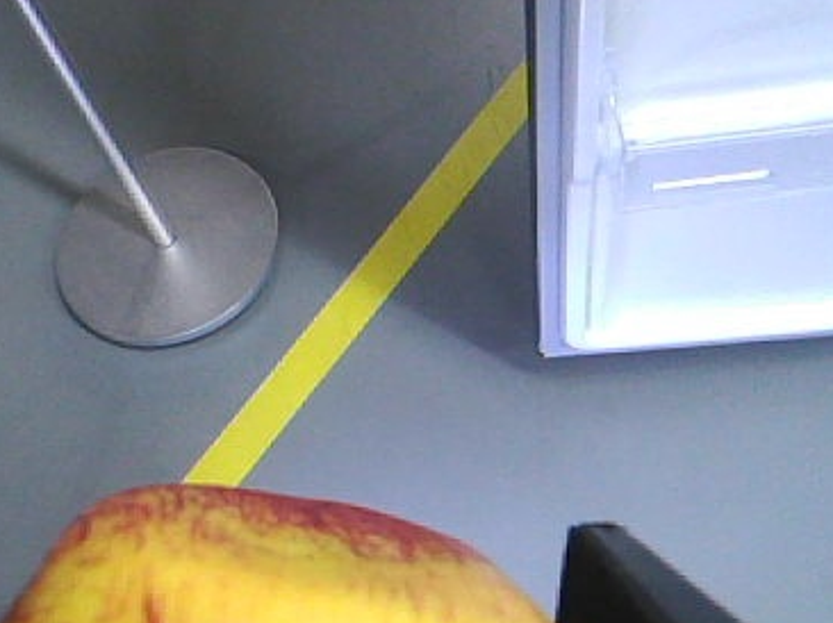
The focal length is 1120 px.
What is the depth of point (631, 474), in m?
1.096
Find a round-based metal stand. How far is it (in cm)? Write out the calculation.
Pixel: (144, 294)
Edge pixels: (71, 313), (267, 188)
Size in the image = √((267 − 71)² + (313 − 188)²) = 232 px
Physical size ≈ 27.2 cm
Depth = focal length × physical size ÷ size in the image = 1120 × 27.2 ÷ 232 = 131.3 cm
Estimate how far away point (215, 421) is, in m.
1.223
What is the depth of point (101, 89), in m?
1.524
